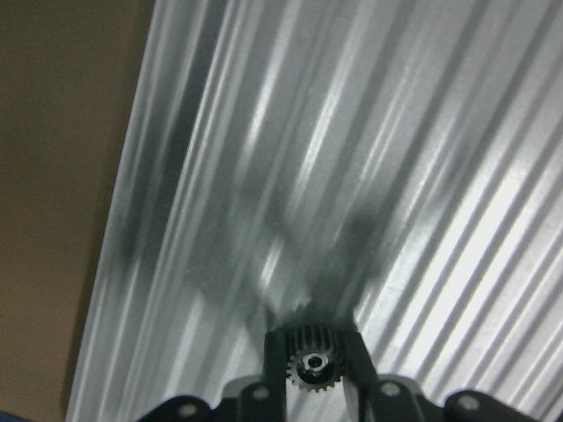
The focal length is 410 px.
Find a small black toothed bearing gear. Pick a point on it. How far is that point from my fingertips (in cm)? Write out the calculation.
Where the fingertips would meet: pixel (314, 361), depth ~ 16.0 cm
Small black toothed bearing gear: pixel (315, 365), depth ~ 15.0 cm
Ahead = object depth - fingertip depth = 15.0 - 16.0 = -1.0 cm
Right of the fingertips ~ 0.0 cm
Down from the fingertips ~ -0.2 cm
Total distance = sqrt(ahead**2 + right**2 + down**2) = sqrt((-1.0)**2 + 0.0**2 + (-0.2)**2) = 1.0 cm
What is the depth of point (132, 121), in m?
0.130
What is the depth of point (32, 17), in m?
0.121
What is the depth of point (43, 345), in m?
0.158
